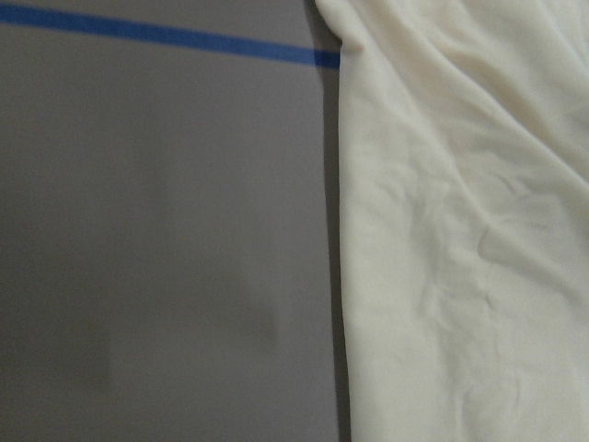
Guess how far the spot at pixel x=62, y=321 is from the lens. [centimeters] 18.6 centimeters.
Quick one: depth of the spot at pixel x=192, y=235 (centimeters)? 20.5 centimeters.
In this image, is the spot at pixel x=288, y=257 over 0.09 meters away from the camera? Yep.
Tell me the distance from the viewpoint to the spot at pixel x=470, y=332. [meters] 0.231 meters.
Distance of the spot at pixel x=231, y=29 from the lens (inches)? 8.7 inches.
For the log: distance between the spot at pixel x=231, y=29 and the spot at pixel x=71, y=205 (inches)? 4.6 inches.
